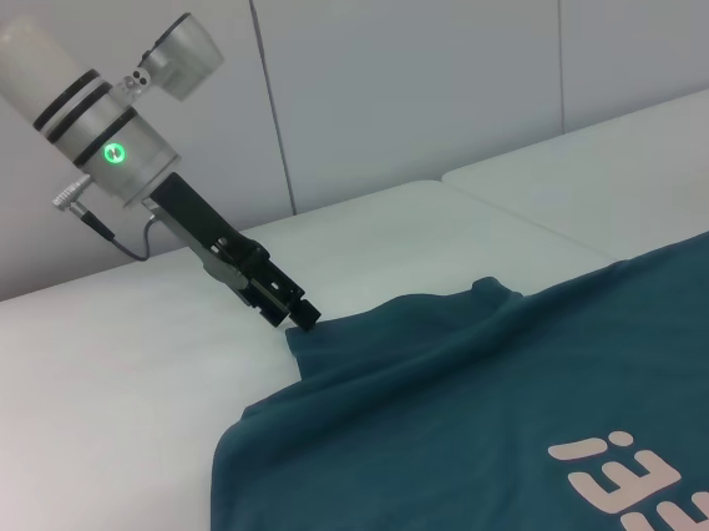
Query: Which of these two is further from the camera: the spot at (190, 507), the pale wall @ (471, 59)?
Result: the pale wall @ (471, 59)
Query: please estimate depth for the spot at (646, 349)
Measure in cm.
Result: 52 centimetres
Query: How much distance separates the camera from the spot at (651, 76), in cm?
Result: 101 centimetres
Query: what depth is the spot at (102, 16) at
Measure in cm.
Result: 74 centimetres
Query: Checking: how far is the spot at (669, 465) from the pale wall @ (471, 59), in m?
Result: 0.61 metres
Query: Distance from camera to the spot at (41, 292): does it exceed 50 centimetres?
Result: yes
